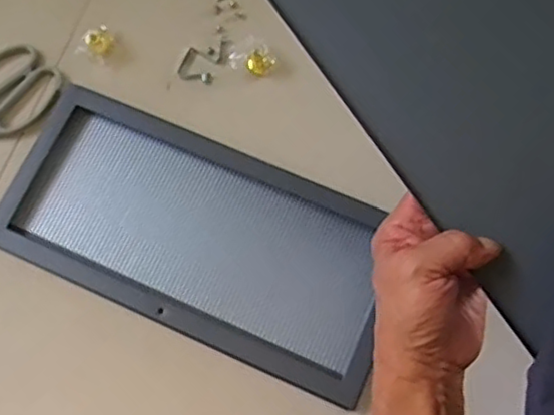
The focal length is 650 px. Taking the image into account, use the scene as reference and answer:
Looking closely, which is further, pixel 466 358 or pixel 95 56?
pixel 95 56

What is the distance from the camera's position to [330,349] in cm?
56.2

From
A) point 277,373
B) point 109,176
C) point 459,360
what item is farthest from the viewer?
point 109,176

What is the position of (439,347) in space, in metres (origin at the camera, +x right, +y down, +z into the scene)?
(0.097, 0.083, 0.390)

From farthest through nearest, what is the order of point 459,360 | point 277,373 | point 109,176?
point 109,176, point 277,373, point 459,360

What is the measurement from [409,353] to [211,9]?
43.1 centimetres

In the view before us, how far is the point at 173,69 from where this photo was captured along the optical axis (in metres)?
0.650

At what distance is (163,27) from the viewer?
26.19 inches

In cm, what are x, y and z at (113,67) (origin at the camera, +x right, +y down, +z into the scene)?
(-16.2, -13.9, 64.8)

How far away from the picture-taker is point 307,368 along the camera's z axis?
558 millimetres

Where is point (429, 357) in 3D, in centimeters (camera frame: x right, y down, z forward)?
(9.1, 8.9, 38.9)

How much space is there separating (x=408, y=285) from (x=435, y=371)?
55mm

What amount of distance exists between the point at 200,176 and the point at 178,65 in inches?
4.85

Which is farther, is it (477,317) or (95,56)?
(95,56)

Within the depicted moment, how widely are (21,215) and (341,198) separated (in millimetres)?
296

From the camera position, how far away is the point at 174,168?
2.009 ft

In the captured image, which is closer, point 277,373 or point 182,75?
point 277,373

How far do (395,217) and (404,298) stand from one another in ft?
0.197

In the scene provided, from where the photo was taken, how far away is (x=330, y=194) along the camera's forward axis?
1.942 ft

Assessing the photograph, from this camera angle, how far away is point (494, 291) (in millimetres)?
402

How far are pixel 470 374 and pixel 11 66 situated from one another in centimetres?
52.0

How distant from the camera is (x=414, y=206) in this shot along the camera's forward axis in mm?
419

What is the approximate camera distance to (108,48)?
0.650 metres
